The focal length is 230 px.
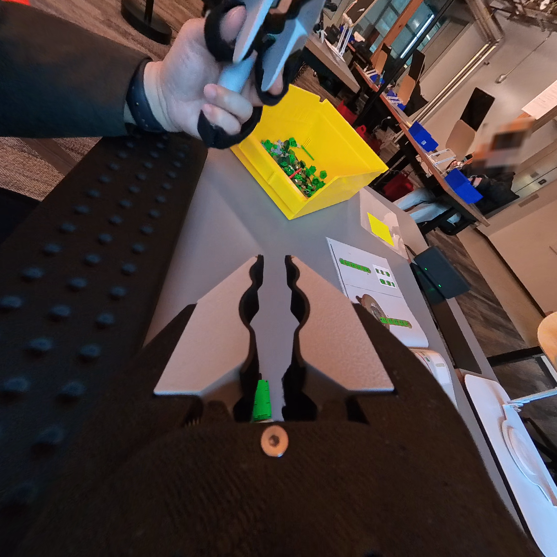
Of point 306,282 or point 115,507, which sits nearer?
point 115,507

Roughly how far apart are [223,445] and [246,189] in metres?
0.359

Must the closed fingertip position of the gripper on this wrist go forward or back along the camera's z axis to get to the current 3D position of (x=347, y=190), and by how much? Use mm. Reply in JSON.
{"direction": "forward", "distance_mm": 290}

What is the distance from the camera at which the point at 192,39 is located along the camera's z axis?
8.06 inches

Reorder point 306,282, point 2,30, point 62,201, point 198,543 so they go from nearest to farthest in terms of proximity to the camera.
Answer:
point 198,543, point 306,282, point 62,201, point 2,30

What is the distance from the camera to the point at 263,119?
43.1cm

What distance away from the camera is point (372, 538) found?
3.8cm

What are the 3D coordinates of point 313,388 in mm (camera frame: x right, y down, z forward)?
(11, 33, 71)

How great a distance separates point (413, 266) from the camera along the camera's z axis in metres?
0.576

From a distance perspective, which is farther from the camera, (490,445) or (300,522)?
(490,445)

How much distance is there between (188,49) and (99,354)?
26.4cm

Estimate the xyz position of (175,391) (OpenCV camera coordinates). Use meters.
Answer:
(-0.028, 0.031, 0.064)

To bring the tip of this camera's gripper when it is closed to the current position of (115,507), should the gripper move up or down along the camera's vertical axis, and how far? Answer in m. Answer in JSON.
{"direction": "down", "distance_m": 0.054}

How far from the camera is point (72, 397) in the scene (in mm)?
129

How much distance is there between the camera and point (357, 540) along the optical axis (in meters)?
0.038

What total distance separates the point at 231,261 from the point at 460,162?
9.026 ft

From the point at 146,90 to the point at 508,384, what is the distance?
3440 millimetres

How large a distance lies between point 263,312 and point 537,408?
145.83 inches

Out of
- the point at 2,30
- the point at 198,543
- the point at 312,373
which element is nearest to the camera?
the point at 198,543

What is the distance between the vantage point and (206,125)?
23.6 cm

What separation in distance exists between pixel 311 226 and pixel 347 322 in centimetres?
34.2

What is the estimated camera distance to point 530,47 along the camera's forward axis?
4.504m

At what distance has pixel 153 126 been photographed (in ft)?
0.912

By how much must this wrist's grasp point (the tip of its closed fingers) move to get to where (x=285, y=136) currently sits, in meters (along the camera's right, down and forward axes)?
(0.017, -0.302, 0.366)

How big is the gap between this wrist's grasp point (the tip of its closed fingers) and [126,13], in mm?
2905

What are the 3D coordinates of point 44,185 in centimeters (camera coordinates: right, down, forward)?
(-90.2, -35.9, 90.1)
